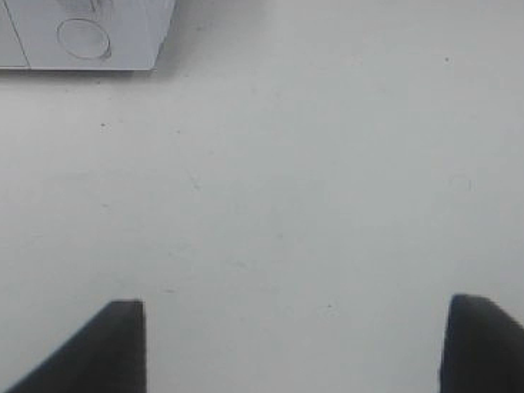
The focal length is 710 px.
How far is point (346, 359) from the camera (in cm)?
38.4
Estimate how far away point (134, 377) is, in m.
0.110
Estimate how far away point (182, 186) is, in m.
0.471
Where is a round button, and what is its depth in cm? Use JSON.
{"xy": [83, 37], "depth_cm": 50.8}
